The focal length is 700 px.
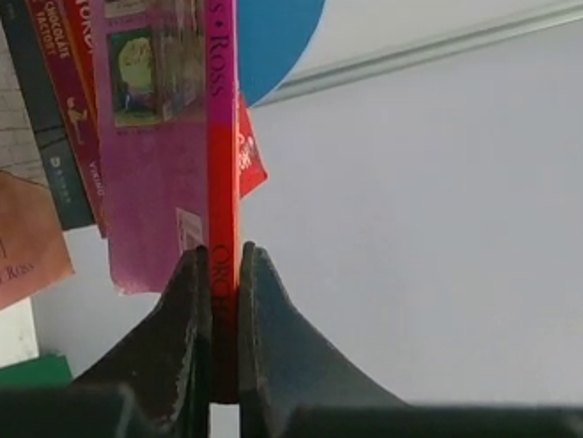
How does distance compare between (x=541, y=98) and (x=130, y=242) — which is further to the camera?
(x=541, y=98)

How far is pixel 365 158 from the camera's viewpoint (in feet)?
3.304

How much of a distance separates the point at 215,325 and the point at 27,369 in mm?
931

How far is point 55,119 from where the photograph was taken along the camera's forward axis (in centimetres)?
26.2

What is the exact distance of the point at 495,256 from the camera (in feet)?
3.176

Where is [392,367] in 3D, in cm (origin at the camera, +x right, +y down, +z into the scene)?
(13.6, 20.2, 98.2)

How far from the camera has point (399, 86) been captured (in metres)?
1.004

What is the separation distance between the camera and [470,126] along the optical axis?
0.985m

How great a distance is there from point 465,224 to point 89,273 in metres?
0.564

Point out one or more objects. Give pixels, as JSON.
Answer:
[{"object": "pink-red book", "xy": [163, 6]}]

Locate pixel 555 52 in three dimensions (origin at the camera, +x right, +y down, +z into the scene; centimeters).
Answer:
(36.2, -23.1, 97.1)

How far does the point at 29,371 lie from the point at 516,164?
724 mm

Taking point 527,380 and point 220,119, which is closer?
point 220,119

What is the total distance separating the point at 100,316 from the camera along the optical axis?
106.0 centimetres

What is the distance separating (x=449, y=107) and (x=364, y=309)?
308 millimetres

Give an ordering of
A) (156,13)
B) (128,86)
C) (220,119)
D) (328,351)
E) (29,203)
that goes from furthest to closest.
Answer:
1. (29,203)
2. (128,86)
3. (156,13)
4. (220,119)
5. (328,351)

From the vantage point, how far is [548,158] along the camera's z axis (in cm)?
96.6

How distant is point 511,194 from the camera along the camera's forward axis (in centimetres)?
97.1
